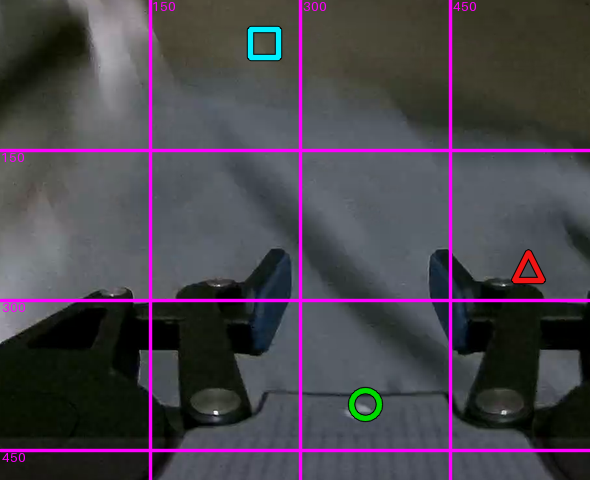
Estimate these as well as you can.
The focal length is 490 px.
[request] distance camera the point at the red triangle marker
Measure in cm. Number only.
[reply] 33.4
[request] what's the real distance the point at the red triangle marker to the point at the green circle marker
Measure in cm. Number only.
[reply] 31.5
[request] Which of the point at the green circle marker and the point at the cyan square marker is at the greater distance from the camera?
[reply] point at the cyan square marker
